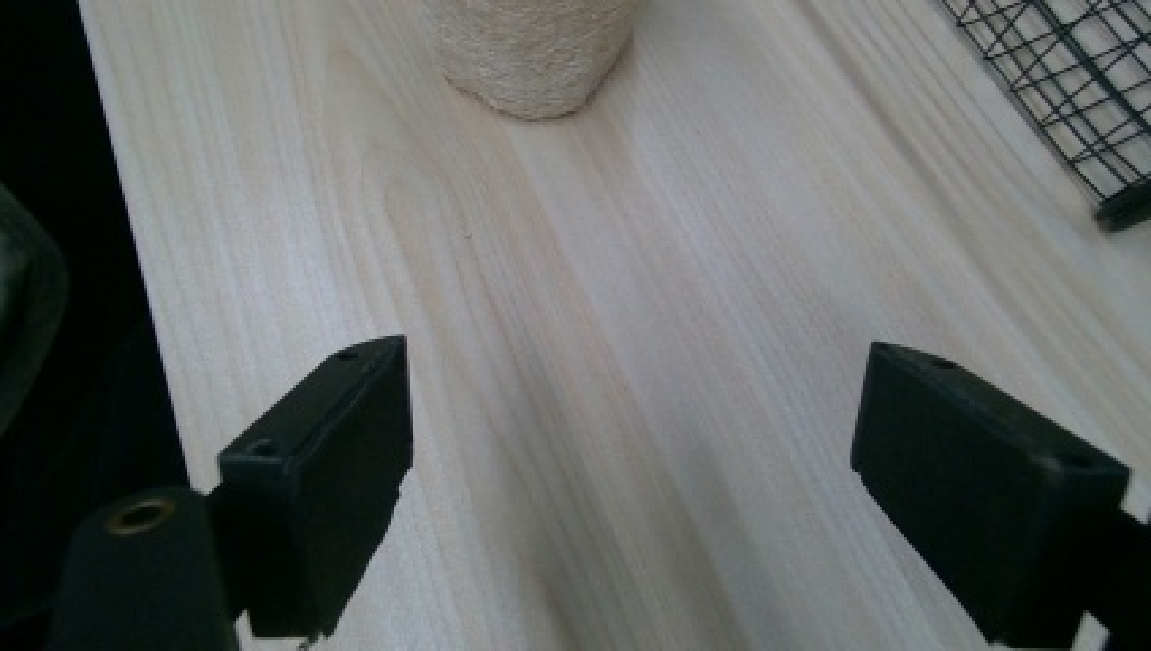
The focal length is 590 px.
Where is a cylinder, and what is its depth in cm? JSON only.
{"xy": [536, 55], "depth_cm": 14.9}
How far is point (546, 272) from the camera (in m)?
0.157
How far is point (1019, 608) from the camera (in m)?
0.066
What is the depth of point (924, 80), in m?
0.172
